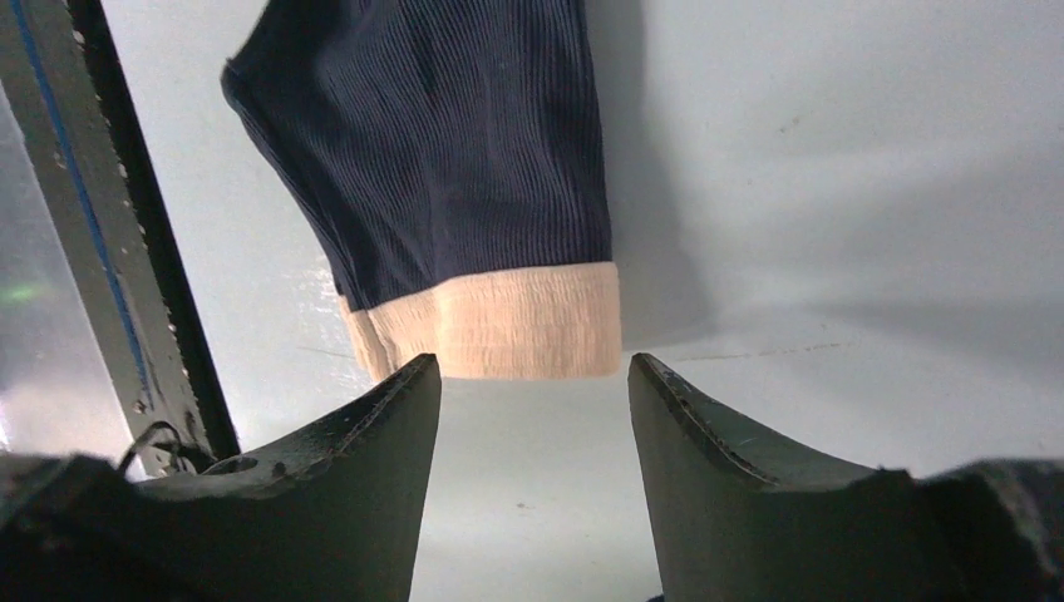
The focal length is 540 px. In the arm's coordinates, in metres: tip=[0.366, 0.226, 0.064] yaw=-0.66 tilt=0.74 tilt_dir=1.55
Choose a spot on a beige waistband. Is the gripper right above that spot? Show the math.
Beige waistband: at (515, 325)
Where the gripper would land: (574, 334)
Offset right in the image ≈ -0.021 m
Offset up in the image ≈ 0.000 m
Image right, in the arm's axes = (cos(yaw), sin(yaw)) = (cos(-0.66), sin(-0.66)) = (0.790, -0.613)
Image up, in the arm's axes = (-sin(yaw), cos(yaw)) = (0.613, 0.790)
Move = offset right × image right + offset up × image up = -0.021 × (0.790, -0.613) + 0.000 × (0.613, 0.790) = (-0.017, 0.013) m
Target = tip + move = (0.366, 0.226) + (-0.017, 0.013) = (0.349, 0.239) m
Distance to move = √((-0.017)² + 0.013²) = 0.021 m
Lined up (within 0.02 m)? 0.021 ≥ 0.02, so no
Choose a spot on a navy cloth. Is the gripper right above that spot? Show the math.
Navy cloth: at (415, 103)
Where the gripper would land: (574, 334)
Offset right in the image ≈ -0.072 m
Offset up in the image ≈ 0.070 m
Image right, in the arm's axes = (cos(yaw), sin(yaw)) = (cos(-0.66), sin(-0.66)) = (0.790, -0.613)
Image up, in the arm's axes = (-sin(yaw), cos(yaw)) = (0.613, 0.790)
Move = offset right × image right + offset up × image up = -0.072 × (0.790, -0.613) + 0.070 × (0.613, 0.790) = (-0.014, 0.099) m
Target = tip + move = (0.366, 0.226) + (-0.014, 0.099) = (0.352, 0.325) m
Distance to move = √((-0.014)² + 0.099²) = 0.100 m
Lined up (within 0.02 m)? 0.100 ≥ 0.02, so no
